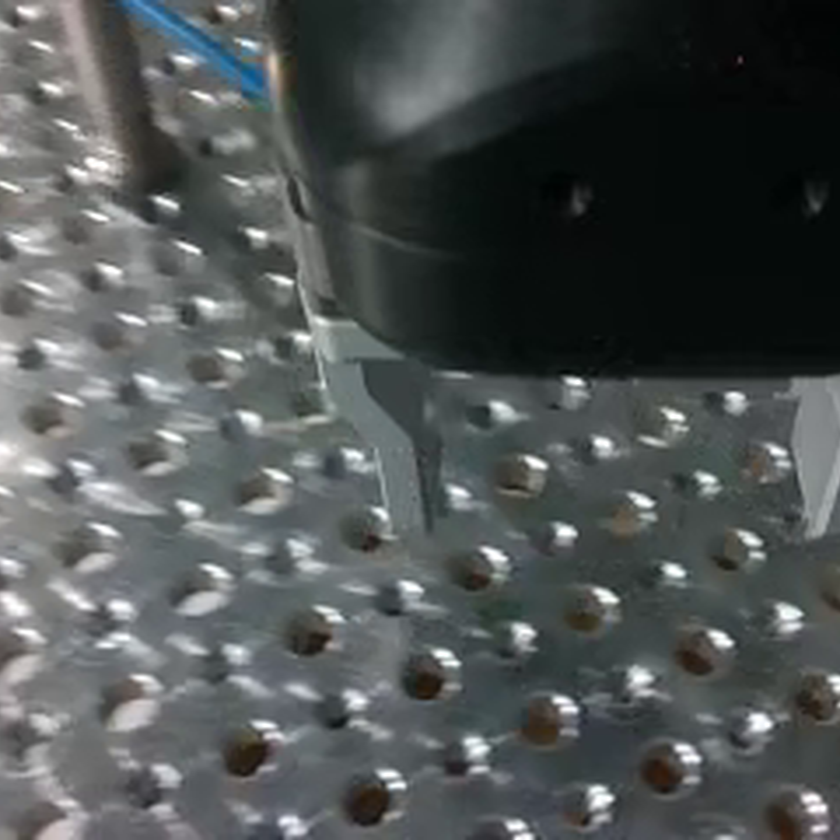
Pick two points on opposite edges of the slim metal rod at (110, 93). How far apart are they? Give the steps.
Actual span ~ 1.1 cm
Opposite edges: (89, 102), (145, 81)
Span in the image = sqrt((145 - 89)**2 + (102 - 81)**2) = 60 px
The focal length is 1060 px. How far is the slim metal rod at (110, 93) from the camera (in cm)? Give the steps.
Depth = focal length * actual span / span in the image = 1060 * 1.1 / 60 = 19.4 cm
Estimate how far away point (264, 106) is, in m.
0.23
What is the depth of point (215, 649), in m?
0.17
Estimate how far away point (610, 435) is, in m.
0.20
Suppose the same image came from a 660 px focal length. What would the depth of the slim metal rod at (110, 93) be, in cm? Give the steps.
Depth = focal length * actual span / span in the image = 660 * 1.1 / 60 = 12.1 cm
